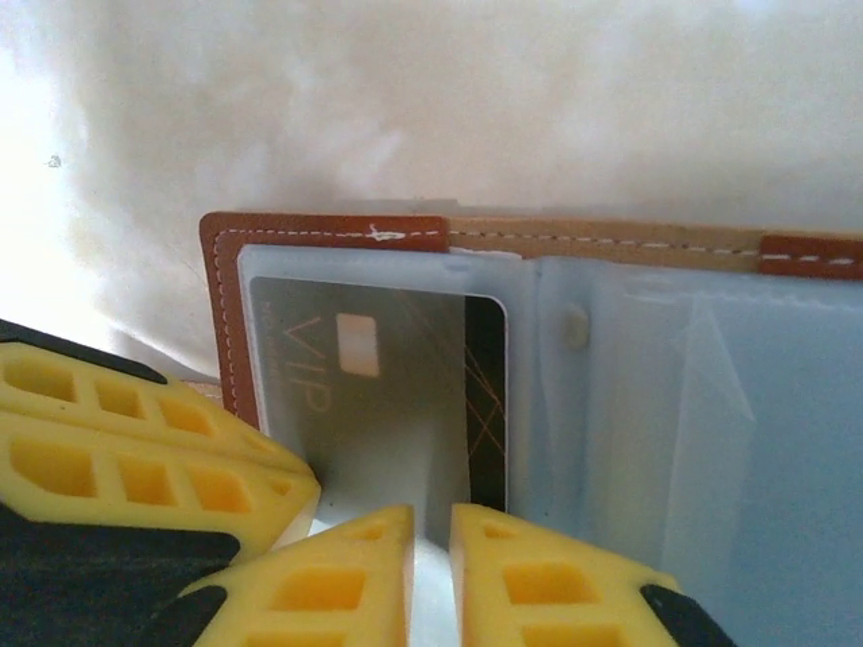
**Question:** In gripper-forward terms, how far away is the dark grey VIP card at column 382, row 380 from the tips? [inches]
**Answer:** 0.4 inches.

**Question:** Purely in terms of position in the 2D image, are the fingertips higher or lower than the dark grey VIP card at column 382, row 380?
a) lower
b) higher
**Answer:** a

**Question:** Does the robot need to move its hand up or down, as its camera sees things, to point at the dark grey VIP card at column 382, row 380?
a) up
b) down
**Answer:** a

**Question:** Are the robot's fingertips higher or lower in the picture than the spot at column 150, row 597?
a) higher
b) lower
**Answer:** a

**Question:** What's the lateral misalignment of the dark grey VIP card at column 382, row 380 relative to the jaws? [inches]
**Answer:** Left 0.4 inches.

